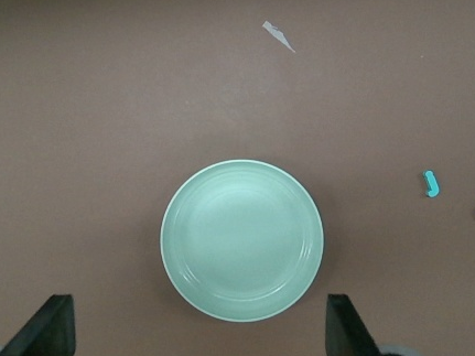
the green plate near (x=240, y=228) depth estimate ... 54.0cm
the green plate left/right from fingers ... Right 2.5cm
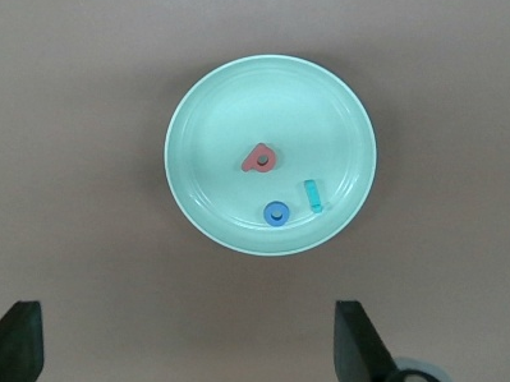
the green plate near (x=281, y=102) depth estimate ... 47.4cm
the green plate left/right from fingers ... Right 6.8cm
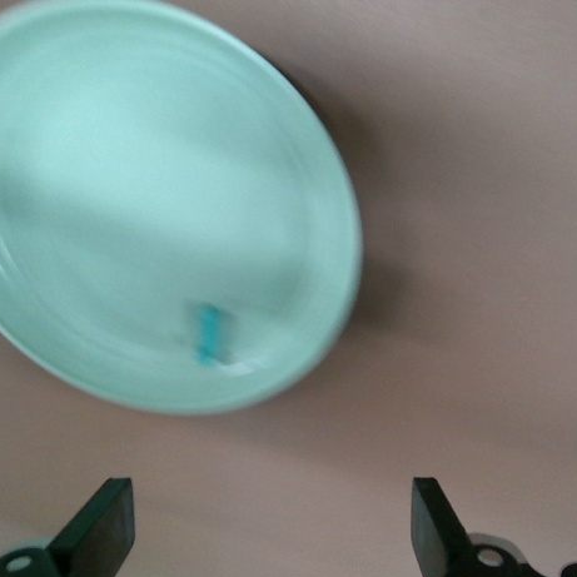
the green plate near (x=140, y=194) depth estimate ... 23.4cm
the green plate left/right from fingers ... Left 6.9cm
